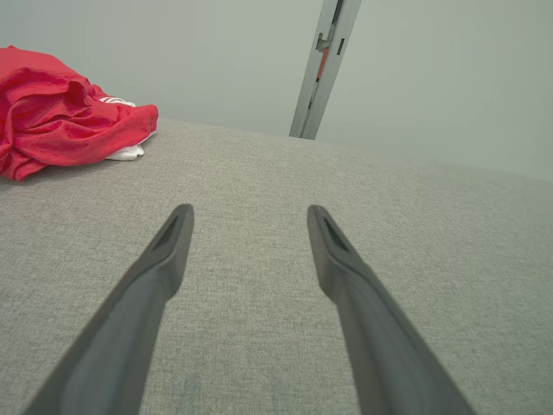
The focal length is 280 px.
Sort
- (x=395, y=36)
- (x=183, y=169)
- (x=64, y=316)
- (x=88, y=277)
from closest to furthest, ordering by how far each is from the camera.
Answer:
(x=64, y=316) → (x=88, y=277) → (x=183, y=169) → (x=395, y=36)

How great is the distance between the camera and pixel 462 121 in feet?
2.65

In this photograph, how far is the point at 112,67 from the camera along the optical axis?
59.5 cm

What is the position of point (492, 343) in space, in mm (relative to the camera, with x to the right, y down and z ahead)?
(160, 101, 223)

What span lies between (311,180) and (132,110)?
0.23 metres

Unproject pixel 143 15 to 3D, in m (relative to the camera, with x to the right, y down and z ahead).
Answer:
(-0.280, -0.411, 0.546)

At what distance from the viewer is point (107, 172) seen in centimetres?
26.6

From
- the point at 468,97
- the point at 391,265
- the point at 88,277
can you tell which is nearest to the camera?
the point at 88,277

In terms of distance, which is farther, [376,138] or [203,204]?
[376,138]

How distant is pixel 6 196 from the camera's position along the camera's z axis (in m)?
0.21

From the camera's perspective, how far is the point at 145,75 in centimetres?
61.8

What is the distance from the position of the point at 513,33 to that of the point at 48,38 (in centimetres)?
107.1

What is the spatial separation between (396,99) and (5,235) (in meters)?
0.82

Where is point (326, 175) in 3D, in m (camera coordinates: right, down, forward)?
(0.062, -0.040, 0.359)

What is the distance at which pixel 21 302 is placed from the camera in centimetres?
15.6

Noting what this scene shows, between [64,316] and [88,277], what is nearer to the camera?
[64,316]

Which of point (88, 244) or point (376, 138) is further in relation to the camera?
point (376, 138)

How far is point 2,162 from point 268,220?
240 millimetres

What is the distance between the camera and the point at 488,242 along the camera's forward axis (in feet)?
1.05

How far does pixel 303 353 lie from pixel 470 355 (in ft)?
0.41

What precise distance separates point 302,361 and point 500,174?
0.54 m

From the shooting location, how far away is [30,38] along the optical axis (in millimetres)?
528

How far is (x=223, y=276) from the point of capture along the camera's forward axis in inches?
8.16
